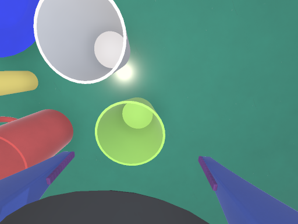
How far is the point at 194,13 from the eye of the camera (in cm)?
23.0

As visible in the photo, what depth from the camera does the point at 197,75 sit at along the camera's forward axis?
0.26m

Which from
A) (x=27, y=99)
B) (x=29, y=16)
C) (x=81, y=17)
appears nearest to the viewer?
(x=81, y=17)

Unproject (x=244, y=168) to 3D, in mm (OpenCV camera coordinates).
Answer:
(201, 119, 306)

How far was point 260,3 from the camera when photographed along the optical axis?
22.3 cm

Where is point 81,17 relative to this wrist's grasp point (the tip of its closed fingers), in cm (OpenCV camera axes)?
(-7.4, -15.4, 6.1)

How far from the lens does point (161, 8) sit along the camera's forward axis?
0.23 meters

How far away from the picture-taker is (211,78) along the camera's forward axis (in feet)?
0.84

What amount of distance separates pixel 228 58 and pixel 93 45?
0.23 metres

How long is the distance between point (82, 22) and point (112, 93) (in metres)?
0.12

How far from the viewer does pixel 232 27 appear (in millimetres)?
233

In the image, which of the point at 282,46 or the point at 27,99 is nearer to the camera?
the point at 282,46

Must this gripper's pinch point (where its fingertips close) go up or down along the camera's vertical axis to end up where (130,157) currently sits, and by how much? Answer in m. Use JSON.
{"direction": "down", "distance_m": 0.030}

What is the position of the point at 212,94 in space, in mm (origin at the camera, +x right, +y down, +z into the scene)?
(116, -32, 264)

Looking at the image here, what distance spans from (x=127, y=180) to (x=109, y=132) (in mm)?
159

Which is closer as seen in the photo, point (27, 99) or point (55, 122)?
point (55, 122)

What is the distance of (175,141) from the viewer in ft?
0.96

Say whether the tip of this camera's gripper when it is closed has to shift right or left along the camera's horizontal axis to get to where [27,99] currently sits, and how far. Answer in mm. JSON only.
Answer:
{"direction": "left", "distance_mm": 223}

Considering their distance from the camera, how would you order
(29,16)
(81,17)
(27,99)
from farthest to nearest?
1. (27,99)
2. (29,16)
3. (81,17)

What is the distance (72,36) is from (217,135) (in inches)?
11.52

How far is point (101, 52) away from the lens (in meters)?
0.25

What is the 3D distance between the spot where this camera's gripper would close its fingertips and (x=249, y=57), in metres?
0.25

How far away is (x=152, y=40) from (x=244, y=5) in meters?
0.15

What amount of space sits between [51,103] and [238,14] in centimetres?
36.1

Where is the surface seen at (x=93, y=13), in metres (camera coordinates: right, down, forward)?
(-0.069, -0.123, 0.180)

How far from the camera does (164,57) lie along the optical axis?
0.818 feet

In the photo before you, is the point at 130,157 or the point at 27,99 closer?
the point at 130,157
